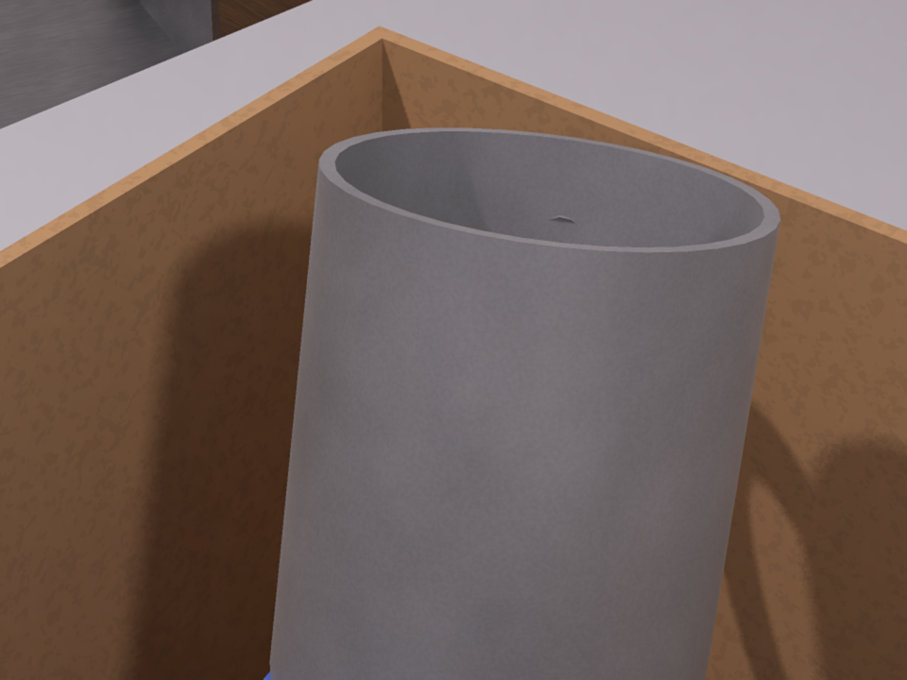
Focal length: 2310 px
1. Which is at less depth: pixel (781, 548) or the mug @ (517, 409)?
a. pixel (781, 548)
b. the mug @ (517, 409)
b.
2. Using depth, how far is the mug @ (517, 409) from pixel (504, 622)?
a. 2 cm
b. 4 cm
b.
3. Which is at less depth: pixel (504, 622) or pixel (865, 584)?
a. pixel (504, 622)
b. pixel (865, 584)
a.
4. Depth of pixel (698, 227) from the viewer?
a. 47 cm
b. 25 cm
a.
